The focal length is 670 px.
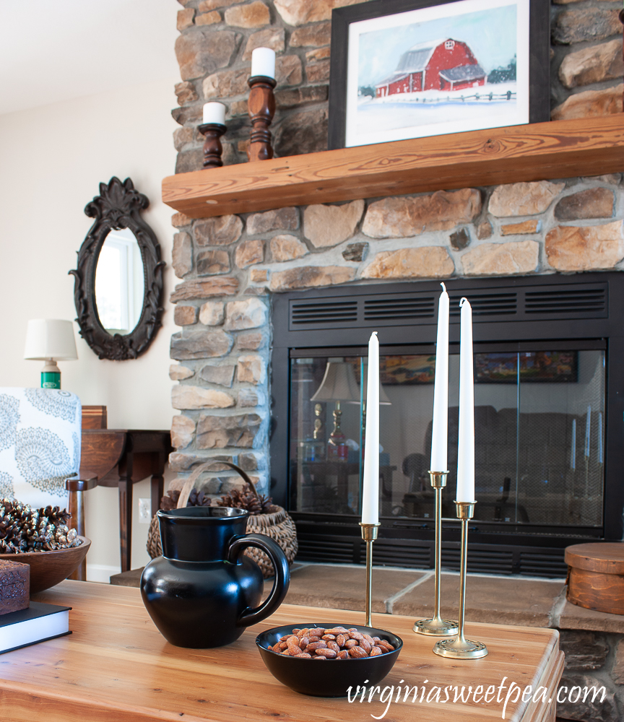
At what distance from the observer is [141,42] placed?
319 centimetres

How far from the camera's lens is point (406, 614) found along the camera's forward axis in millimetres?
1811

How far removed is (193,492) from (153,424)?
1.26 m

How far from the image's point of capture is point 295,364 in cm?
249

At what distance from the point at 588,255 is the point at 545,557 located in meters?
0.96

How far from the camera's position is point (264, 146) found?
7.81 ft

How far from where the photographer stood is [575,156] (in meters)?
1.96

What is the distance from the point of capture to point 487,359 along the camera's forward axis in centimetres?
225

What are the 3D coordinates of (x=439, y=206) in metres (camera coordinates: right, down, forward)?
(0.43, -0.52, 2.25)

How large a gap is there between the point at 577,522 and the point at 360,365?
0.88 metres

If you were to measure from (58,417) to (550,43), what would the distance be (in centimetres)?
208

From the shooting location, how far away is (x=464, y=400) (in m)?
0.86

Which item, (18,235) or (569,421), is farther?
(18,235)

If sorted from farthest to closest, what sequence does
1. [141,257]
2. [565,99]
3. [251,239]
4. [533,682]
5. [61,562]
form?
[141,257], [251,239], [565,99], [61,562], [533,682]

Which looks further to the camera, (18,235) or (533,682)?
(18,235)

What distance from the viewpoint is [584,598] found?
5.84ft

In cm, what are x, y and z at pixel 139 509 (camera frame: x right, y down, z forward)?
(-89, 77, 346)

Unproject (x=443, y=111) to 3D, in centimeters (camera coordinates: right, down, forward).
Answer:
(43, -81, 219)

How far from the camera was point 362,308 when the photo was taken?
2361mm

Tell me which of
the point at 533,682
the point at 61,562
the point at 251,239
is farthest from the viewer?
the point at 251,239

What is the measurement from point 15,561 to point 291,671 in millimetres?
539

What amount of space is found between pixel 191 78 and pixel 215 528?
2.24m

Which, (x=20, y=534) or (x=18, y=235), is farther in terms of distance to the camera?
(x=18, y=235)
